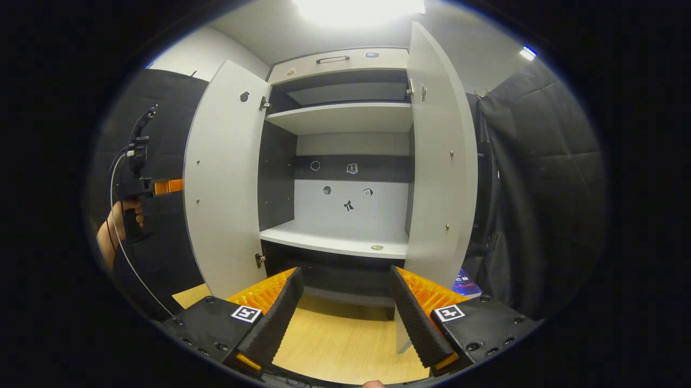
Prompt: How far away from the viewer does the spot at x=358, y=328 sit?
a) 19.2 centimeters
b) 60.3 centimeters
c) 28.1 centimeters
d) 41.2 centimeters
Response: d

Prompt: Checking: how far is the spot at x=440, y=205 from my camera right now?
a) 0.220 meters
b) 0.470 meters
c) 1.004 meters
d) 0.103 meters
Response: a

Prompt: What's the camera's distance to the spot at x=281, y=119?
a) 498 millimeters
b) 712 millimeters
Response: a

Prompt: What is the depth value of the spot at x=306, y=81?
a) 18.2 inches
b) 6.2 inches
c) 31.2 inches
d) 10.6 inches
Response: a

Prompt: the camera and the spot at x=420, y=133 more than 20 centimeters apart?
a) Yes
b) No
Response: a

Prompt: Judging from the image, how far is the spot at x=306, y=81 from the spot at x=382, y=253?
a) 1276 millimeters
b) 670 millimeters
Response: b

